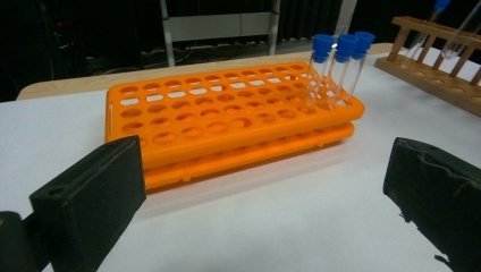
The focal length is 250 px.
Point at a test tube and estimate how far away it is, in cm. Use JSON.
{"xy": [366, 36], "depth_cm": 21.4}
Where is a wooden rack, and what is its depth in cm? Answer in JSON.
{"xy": [458, 91], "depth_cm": 36.3}
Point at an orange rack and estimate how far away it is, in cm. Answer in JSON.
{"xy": [216, 121], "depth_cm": 21.8}
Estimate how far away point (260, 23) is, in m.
1.760
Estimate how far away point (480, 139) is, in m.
0.295
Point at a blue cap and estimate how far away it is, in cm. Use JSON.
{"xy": [346, 40], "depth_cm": 20.0}
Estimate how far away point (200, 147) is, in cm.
19.8
